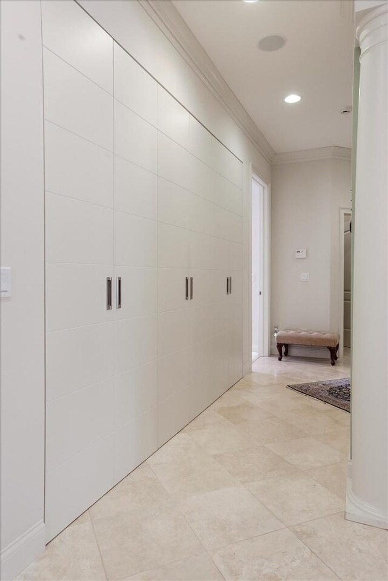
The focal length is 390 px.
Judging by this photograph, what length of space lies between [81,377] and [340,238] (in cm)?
485

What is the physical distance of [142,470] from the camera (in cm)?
233

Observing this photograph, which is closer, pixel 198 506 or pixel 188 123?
pixel 198 506

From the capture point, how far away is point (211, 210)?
3.52 meters

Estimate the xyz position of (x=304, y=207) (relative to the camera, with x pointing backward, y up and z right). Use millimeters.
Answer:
(-5820, 1242, 1661)

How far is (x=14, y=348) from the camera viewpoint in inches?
58.4

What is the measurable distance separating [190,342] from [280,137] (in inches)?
136

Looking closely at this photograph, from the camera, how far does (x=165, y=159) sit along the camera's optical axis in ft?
8.74

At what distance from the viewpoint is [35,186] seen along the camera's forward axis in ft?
5.15

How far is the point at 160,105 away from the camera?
2590 millimetres

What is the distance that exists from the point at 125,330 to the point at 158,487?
885 mm

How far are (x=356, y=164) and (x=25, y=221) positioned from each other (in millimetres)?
1564

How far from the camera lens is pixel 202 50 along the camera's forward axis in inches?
123

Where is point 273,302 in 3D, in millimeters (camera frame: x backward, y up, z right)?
(-5992, -183, 1223)

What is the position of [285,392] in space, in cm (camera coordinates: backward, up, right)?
(-401, -106, 94)

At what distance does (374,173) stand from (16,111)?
5.12 feet

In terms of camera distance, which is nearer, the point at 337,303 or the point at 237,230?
the point at 237,230

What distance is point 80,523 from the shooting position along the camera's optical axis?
1.81 m

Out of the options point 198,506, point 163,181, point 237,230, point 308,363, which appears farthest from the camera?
point 308,363

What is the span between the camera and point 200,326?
129 inches

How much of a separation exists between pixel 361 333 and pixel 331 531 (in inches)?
36.2

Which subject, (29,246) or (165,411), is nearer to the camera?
(29,246)

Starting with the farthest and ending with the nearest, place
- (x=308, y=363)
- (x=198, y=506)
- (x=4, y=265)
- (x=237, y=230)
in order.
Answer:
(x=308, y=363)
(x=237, y=230)
(x=198, y=506)
(x=4, y=265)
